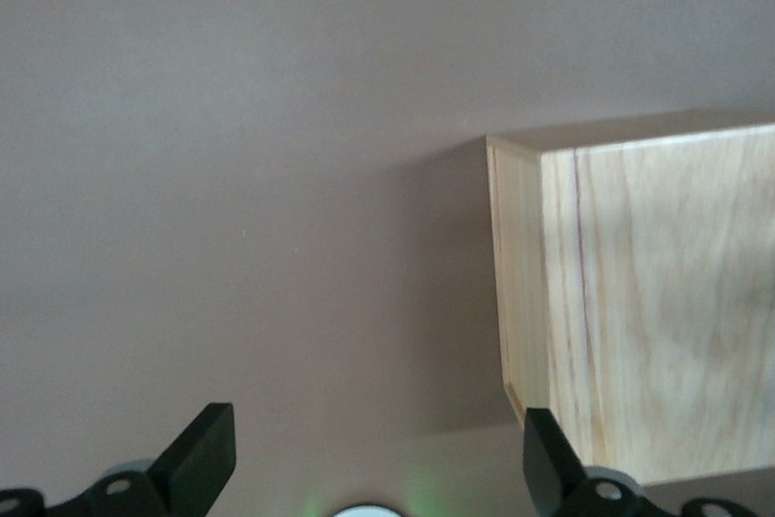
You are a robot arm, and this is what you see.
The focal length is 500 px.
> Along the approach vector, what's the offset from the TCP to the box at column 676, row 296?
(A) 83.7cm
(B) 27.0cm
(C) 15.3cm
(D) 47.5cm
(B) 27.0cm
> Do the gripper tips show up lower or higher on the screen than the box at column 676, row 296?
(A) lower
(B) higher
(A) lower
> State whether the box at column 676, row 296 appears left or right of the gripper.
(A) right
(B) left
(A) right
